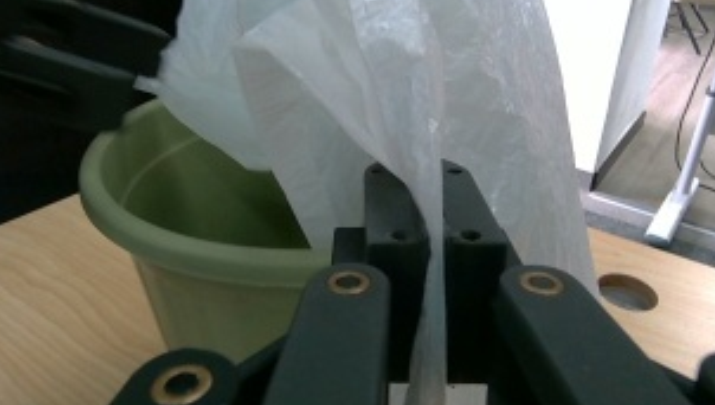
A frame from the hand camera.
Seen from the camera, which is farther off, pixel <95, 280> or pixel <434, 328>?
Pixel <95, 280>.

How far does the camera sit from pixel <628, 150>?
Roughly 82.3 inches.

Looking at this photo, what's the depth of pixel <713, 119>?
Roughly 63.3 inches.

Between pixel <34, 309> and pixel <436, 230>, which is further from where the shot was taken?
Pixel <34, 309>.

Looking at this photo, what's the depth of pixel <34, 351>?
Roughly 15.6 inches.

